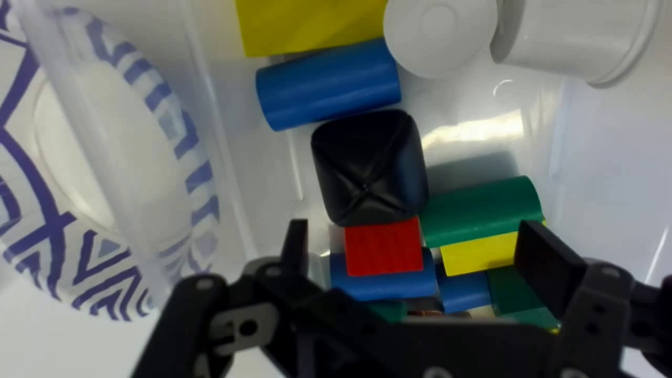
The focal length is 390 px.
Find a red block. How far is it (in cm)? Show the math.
Pixel: (382, 247)
Endpoints: (345, 251), (420, 243)
Size in the image = sqrt((420 - 345)^2 + (251 - 243)^2) = 75 px
True size: about 4.1 cm
Distance = focal length * true size / size in the image = 390 * 4.1 / 75 = 21.3 cm
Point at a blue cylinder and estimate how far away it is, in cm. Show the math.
Pixel: (329, 84)
Endpoints: (259, 101), (397, 69)
Size in the image = sqrt((397 - 259)^2 + (101 - 69)^2) = 142 px
True size: about 5.9 cm
Distance = focal length * true size / size in the image = 390 * 5.9 / 142 = 16.2 cm
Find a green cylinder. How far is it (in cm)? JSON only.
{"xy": [483, 209], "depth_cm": 20.4}
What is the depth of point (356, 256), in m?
0.21
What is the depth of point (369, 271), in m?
0.21
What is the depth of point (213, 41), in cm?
18.4
